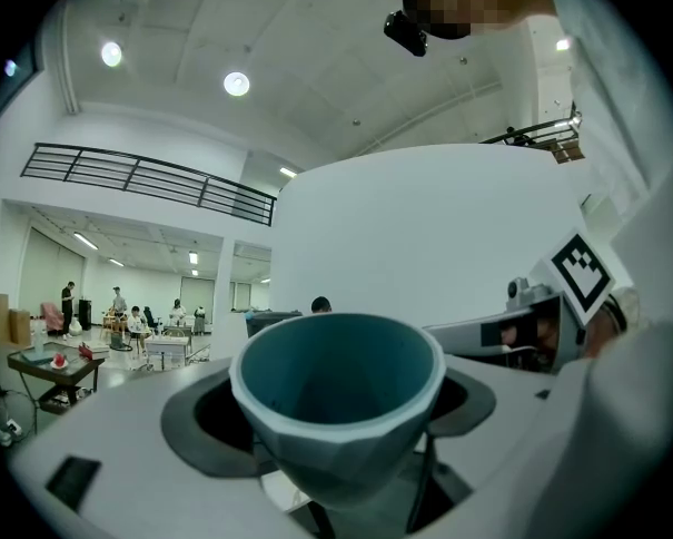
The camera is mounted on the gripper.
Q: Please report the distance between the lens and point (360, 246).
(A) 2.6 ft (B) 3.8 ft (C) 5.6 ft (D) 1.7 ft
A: (C)
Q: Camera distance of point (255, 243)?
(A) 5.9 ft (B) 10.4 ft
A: (B)
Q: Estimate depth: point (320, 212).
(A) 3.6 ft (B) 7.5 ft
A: (B)
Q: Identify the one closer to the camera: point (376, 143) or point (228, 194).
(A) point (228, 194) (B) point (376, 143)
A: (A)
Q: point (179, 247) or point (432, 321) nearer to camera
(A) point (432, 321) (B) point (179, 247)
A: (A)
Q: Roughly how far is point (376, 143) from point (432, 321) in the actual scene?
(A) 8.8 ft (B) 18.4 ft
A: (B)
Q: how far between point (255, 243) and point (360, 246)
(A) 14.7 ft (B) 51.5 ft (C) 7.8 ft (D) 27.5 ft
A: (C)
